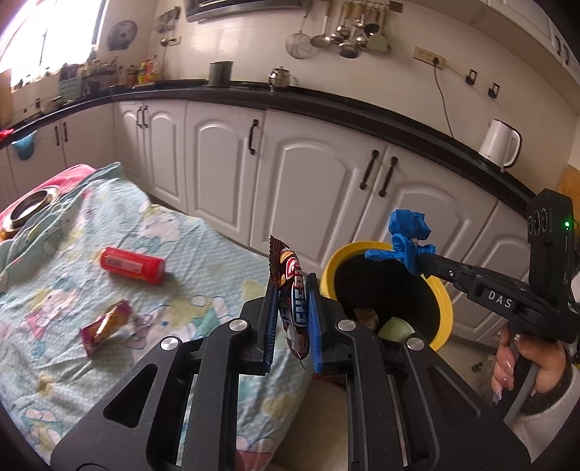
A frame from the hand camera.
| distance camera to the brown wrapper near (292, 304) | 103 mm |
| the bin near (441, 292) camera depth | 376 mm |
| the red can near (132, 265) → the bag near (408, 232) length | 306 mm |
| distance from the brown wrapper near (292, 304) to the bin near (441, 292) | 428 mm |
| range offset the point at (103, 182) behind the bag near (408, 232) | 176 mm |
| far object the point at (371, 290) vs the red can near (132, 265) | the point at (371, 290) |
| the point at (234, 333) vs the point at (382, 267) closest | the point at (234, 333) |
